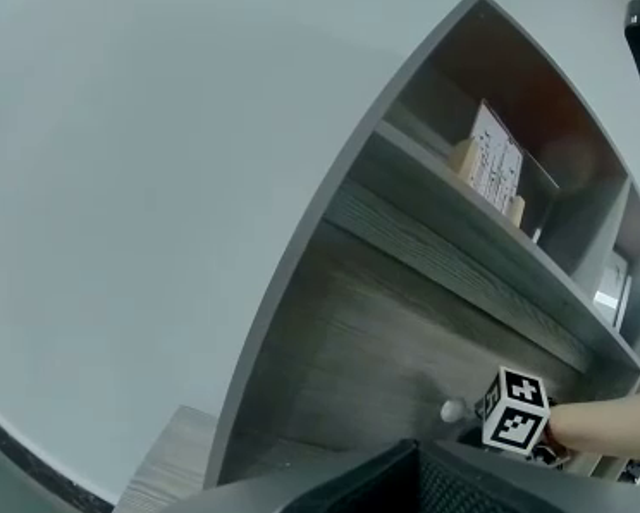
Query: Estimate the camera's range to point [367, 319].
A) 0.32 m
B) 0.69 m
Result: A
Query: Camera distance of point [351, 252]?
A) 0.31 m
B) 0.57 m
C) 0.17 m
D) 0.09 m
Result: A
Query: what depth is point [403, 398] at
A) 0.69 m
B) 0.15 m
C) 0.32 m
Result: C
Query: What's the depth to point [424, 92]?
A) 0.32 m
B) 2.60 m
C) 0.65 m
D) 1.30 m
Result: A
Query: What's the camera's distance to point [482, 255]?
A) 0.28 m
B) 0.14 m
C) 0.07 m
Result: A
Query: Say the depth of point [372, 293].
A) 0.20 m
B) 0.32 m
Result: B
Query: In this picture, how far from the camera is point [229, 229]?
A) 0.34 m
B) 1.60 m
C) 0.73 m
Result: A
